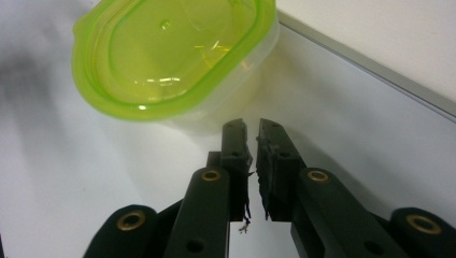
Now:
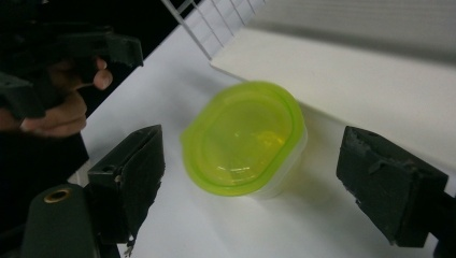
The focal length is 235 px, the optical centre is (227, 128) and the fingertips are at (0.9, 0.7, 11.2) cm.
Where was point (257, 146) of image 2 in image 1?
[196, 47]
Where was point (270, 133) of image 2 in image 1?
[218, 27]
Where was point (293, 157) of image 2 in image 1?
[248, 67]
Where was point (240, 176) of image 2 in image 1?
[162, 91]
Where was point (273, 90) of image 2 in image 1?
out of view
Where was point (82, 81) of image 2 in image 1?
out of view
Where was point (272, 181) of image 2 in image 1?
[208, 101]
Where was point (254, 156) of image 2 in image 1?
[190, 62]
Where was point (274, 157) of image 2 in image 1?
[217, 62]
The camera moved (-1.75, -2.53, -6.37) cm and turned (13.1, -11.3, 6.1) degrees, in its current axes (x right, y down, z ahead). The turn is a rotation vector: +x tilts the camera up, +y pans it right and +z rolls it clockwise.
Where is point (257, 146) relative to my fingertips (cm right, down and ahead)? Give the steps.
In image 1: (196, 47)
Lens distortion: small
Corrected for the turn = (196, 47) rotated by (-13.1, 11.3, -6.1) degrees = (238, 105)
Disparity in y = 105 - 146 = -41 px
Pixels from centre = 105 - 128 = -23 px
Depth = (focal length × move down - pixels from centre × move ahead) / disparity = (235 × (-2.53) - (-23) × (-6.37)) / (-41) = (-594.55 - 146.51) / (-41) = -741.06 / (-41) = 18.1 cm
Right of the camera = (x - centre x) × depth / focal length = (257 - 227) × 18.1 / 235 = 2.3 cm
Down from the camera = (y - centre y) × depth / focal length = (146 - 128) × 18.1 / 235 = 1.4 cm
From the fingertips = (right, down, depth) - fingertips = (2.3, 1.4, 18.1) - (0.9, 0.7, 11.2) = (1.4, 0.7, 6.9) cm
Would closing now pinch that exact spot? no
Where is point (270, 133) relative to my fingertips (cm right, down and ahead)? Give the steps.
In image 1: (218, 27)
Lens distortion: small
Corrected for the turn = (218, 27) rotated by (-13.1, 11.3, -6.1) degrees = (256, 84)
Disparity in y = 84 - 133 = -49 px
Pixels from centre = 84 - 128 = -44 px
Depth = (focal length × move down - pixels from centre × move ahead) / disparity = (235 × (-2.53) - (-44) × (-6.37)) / (-49) = (-594.55 - 280.28) / (-49) = -874.83 / (-49) = 17.9 cm
Right of the camera = (x - centre x) × depth / focal length = (270 - 227) × 17.9 / 235 = 3.3 cm
Down from the camera = (y - centre y) × depth / focal length = (133 - 128) × 17.9 / 235 = 0.4 cm
From the fingertips = (right, down, depth) - fingertips = (3.3, 0.4, 17.9) - (0.9, 0.7, 11.2) = (2.4, -0.3, 6.7) cm
Would closing now pinch that exact spot? no
